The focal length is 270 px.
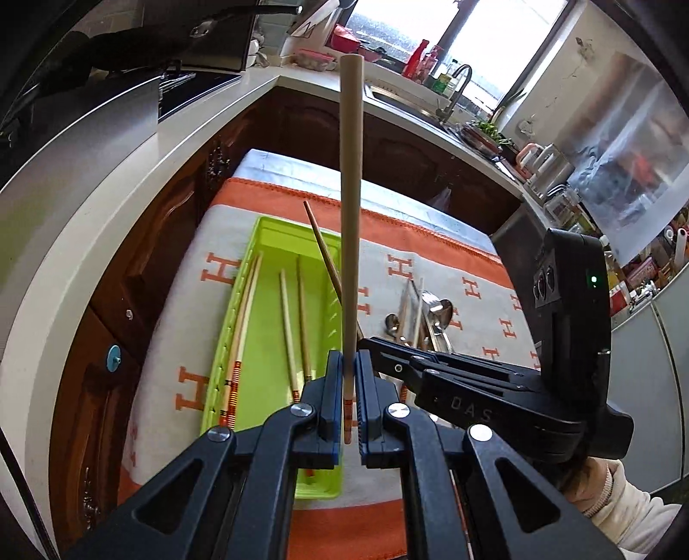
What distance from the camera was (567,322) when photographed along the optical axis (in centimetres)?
9.4

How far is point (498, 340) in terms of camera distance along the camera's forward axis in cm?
43.1

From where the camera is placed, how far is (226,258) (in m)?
0.310

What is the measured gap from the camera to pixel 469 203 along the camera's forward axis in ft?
3.255

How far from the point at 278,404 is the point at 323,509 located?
11.9 cm

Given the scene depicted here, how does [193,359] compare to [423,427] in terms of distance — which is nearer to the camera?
[423,427]

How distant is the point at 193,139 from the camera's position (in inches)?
11.26

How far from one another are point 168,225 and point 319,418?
420 millimetres

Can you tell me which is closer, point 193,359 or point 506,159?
point 193,359

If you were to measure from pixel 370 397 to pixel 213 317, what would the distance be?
23.0 centimetres

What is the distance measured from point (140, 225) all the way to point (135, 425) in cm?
23.6

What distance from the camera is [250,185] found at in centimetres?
40.1

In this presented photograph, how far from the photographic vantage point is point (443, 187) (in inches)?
37.25

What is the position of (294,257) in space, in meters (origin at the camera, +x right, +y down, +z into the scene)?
(-0.065, -0.046, 0.349)

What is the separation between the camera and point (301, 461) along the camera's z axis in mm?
68

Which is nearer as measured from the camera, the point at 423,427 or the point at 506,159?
the point at 423,427

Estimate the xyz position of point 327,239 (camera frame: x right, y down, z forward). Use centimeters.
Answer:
(-2.0, -6.9, 34.1)

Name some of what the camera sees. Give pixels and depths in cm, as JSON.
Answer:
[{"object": "green tray", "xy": [224, 345], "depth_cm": 22.0}]
